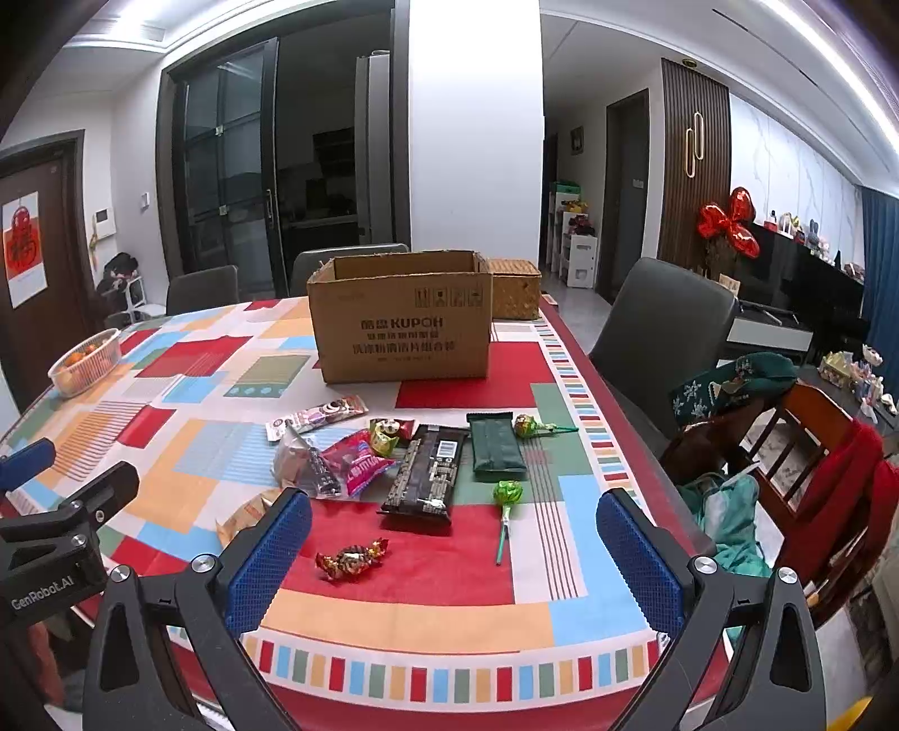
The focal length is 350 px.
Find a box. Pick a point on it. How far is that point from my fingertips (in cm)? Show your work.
Where the fingertips would meet: at (457, 482), depth ≈ 12.9 cm
Box: at (388, 315), depth ≈ 41.6 cm
Forward = object depth − fingertip depth = 41.6 − 12.9 = 28.7 cm
Right of the fingertips ≈ -8.3 cm
Down from the fingertips ≈ -12.5 cm
Distance = √(forward² + right² + down²) = √(28.7² + (-8.3)² + (-12.5)²) = 32.4 cm
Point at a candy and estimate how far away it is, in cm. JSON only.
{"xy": [354, 559], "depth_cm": 22.6}
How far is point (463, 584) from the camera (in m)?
0.226
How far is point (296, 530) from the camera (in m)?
0.096
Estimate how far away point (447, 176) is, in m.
1.331
